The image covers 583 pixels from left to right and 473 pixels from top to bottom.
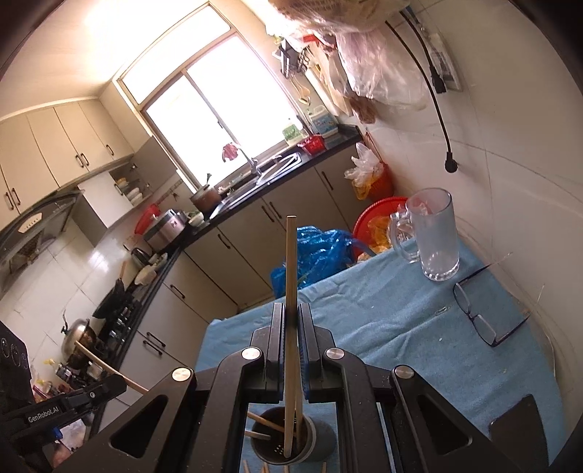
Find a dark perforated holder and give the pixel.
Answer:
(280,437)

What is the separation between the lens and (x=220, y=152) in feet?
5.651

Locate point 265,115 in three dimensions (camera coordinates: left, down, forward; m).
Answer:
(0.176, -1.100, 1.564)

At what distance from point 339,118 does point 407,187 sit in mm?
792

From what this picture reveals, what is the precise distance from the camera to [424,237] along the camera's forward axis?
1.015 ft

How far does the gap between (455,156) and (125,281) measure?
200.3 centimetres

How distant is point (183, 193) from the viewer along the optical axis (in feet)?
5.918

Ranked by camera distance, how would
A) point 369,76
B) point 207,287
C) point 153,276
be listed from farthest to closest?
point 207,287
point 153,276
point 369,76

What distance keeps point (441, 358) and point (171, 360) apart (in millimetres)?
1229

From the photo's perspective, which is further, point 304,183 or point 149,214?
point 149,214

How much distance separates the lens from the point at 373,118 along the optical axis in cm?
71.6

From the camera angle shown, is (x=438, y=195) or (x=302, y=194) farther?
(x=302, y=194)

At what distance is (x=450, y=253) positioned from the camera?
1.000ft

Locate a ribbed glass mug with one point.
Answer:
(433, 233)

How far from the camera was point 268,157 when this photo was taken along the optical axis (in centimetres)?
172.0

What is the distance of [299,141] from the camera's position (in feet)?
5.323

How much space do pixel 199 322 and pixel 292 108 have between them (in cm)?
172.7

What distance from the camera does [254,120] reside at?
158.8 centimetres

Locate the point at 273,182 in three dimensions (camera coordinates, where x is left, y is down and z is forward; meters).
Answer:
(0.081, -0.407, 1.273)
